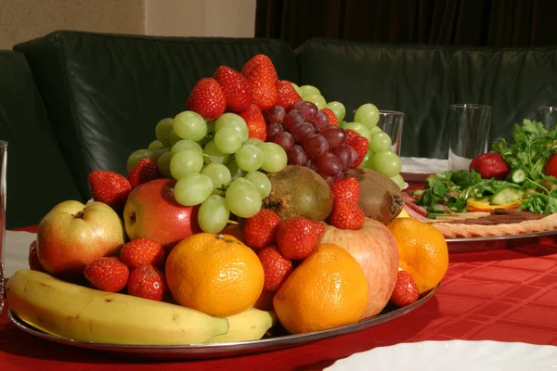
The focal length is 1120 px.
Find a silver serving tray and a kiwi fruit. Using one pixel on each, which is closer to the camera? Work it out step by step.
Silver serving tray: at (223, 349), depth: about 79.8 cm
Kiwi fruit: at (299, 194), depth: about 90.3 cm
Depths: 79.8 < 90.3
Closer to the camera: silver serving tray
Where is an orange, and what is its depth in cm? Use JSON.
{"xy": [214, 275], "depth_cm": 81.5}
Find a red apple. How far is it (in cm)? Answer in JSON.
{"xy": [370, 259], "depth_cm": 87.4}
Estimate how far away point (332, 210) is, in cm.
91.1
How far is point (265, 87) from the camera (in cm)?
97.1
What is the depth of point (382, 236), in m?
0.89
